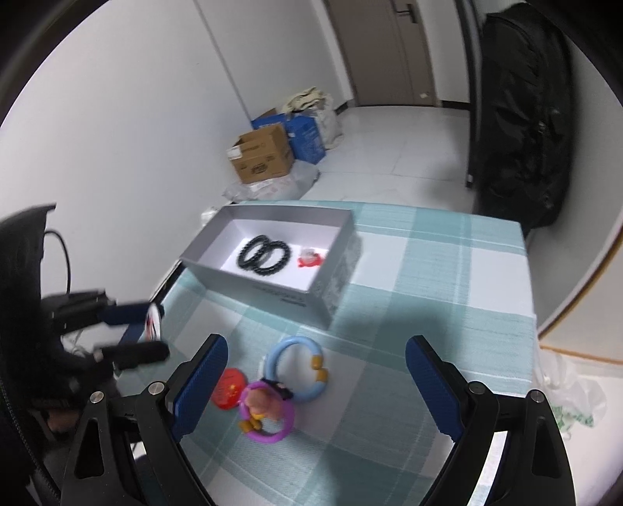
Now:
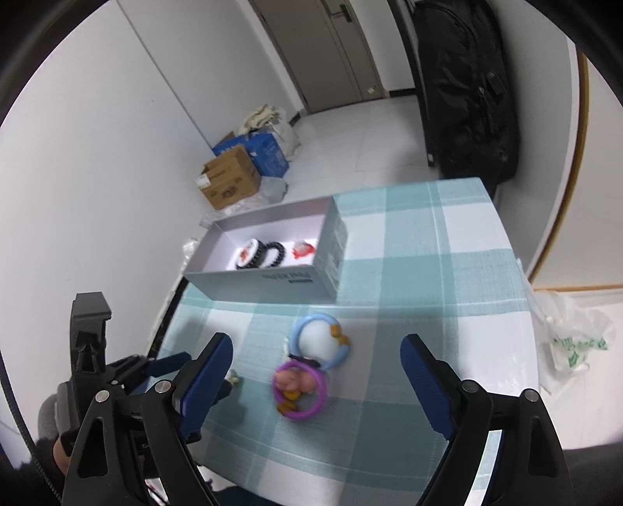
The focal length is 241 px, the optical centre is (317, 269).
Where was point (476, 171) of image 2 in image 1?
[516, 212]
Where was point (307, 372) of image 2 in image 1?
[277, 399]
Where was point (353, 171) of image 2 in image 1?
[389, 173]
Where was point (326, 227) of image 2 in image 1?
[337, 244]
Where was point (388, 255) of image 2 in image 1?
[398, 290]
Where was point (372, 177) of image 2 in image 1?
[407, 184]
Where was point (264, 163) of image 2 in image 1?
[301, 146]
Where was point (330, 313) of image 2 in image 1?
[318, 340]
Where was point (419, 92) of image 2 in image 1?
[472, 109]
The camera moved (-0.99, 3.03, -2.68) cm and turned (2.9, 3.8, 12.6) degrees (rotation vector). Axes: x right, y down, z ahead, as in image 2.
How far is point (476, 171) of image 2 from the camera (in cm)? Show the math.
In image 1: (516, 212)
Lens distortion: too large to triangulate
Estimated depth ≈ 35.1 cm
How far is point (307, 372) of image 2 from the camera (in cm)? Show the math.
In image 1: (277, 399)
Lens distortion: too large to triangulate
Estimated depth ≈ 18.6 cm
